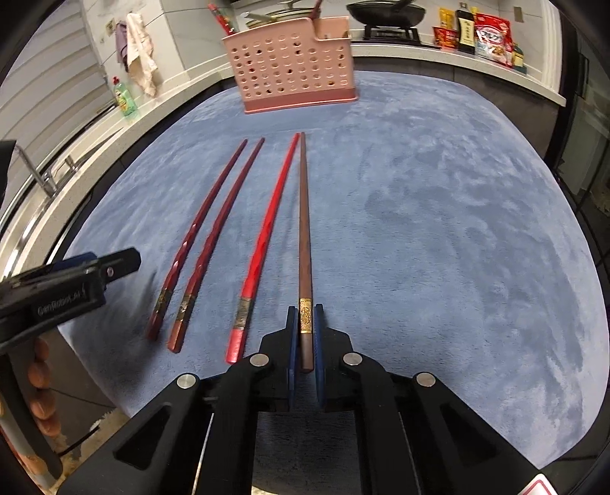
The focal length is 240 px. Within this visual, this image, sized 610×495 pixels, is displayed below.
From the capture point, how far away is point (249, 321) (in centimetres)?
13.0

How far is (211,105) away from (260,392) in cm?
57.6

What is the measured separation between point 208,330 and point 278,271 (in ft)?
0.190

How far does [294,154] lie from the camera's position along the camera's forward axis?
22.3 cm

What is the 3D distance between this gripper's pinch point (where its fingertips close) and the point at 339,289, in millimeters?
25

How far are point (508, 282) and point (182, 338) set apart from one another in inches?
8.43

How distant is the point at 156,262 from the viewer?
0.565 ft

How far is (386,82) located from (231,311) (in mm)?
481

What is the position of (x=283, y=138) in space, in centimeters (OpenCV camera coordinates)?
(-2.6, -13.6, 24.9)

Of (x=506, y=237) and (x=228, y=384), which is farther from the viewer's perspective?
(x=506, y=237)

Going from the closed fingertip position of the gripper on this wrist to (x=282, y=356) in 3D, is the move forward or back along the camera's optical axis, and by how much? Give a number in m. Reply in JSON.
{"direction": "back", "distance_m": 0.051}

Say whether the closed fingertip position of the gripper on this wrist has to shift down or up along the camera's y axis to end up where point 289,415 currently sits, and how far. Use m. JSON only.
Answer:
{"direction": "down", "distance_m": 0.042}

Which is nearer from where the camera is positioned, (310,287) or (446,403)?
(446,403)

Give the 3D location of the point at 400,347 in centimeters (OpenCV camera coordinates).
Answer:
(4.8, 4.7, 10.9)

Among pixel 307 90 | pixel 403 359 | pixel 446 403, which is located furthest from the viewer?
pixel 307 90

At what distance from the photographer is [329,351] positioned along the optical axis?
8.1 cm

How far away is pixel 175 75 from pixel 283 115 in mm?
751

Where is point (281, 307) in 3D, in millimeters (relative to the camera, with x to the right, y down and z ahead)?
(-14, 30, 133)

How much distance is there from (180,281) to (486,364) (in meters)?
0.205

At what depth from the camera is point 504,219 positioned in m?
0.138

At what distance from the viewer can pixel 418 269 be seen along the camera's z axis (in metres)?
0.132

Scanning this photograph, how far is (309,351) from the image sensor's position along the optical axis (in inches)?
4.34

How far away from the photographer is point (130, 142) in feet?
1.240

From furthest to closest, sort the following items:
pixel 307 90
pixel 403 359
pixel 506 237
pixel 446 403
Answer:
pixel 307 90
pixel 506 237
pixel 403 359
pixel 446 403

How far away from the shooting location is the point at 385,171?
0.612ft

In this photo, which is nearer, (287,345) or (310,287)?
(287,345)

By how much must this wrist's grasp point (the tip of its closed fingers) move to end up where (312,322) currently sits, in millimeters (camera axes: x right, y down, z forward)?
(2, -1, -6)
